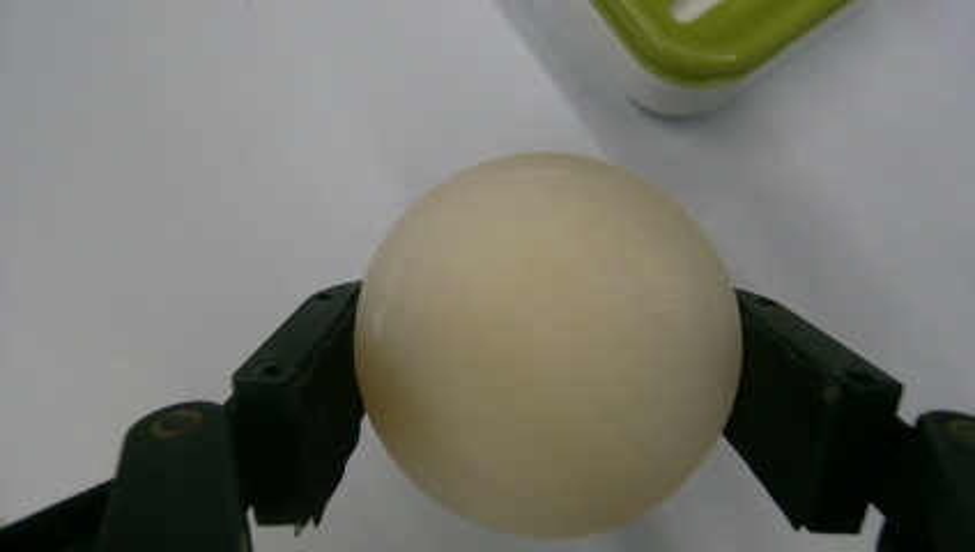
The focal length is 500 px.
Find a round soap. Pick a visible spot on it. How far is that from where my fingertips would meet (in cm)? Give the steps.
Where the fingertips would meet: at (526, 304), depth ~ 11.2 cm
Round soap: at (550, 330), depth ~ 7.5 cm
Forward = object depth - fingertip depth = 7.5 - 11.2 = -3.7 cm
Right of the fingertips ~ 0.1 cm
Down from the fingertips ~ 0.2 cm
Total distance = sqrt(forward**2 + right**2 + down**2) = sqrt((-3.7)**2 + 0.1**2 + 0.2**2) = 3.7 cm
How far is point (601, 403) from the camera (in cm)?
7.5
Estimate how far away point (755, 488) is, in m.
0.145
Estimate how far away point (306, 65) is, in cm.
16.6
